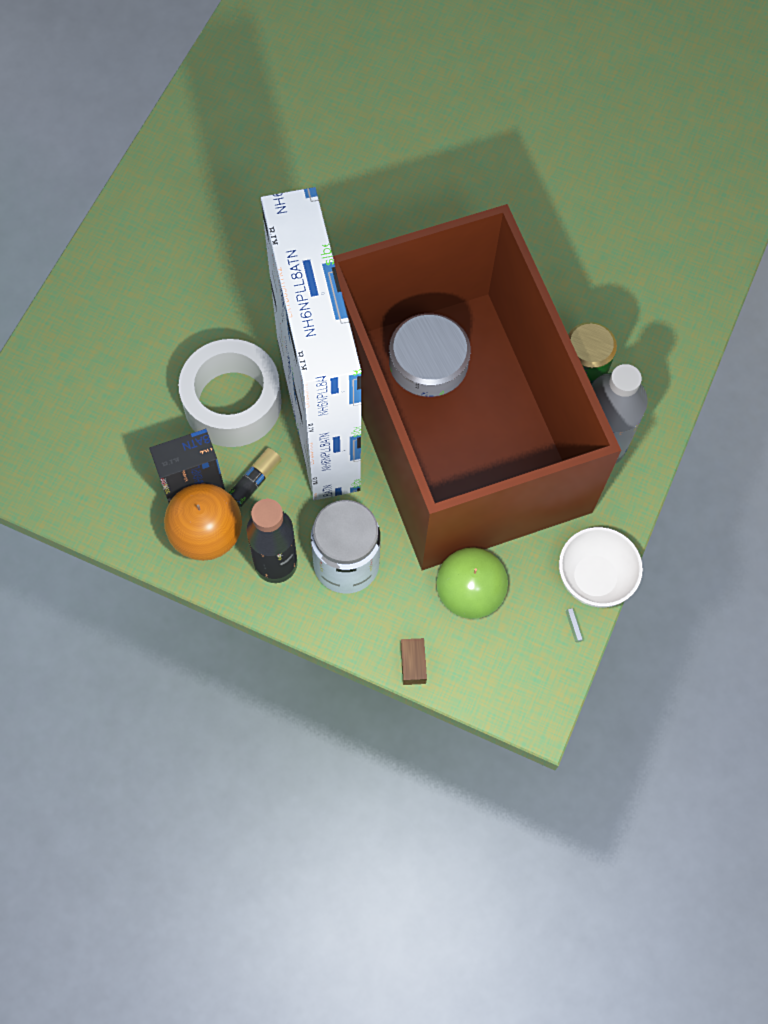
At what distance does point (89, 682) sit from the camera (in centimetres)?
224.3

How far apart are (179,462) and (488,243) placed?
40.9cm

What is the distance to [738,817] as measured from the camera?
2182 millimetres

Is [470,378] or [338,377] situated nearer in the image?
[338,377]

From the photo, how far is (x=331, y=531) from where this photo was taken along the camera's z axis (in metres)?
1.323

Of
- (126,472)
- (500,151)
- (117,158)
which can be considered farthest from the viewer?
(117,158)

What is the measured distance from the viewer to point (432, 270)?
1.445 m

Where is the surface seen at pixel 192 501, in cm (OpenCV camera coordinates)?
(-19.8, -1.1, 136.6)

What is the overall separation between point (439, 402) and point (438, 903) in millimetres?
984

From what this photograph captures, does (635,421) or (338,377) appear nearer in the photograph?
(338,377)

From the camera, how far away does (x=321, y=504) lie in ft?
4.745

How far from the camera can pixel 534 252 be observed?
156.7 centimetres

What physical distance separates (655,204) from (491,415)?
13.83 inches

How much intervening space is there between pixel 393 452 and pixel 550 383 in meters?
0.197

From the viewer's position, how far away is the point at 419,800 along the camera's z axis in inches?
85.92

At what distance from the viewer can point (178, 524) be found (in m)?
1.362

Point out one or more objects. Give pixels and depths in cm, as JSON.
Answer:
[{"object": "box", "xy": [314, 342], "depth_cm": 119.5}]

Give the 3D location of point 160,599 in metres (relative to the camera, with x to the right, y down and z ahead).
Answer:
(-0.389, 0.152, 2.299)
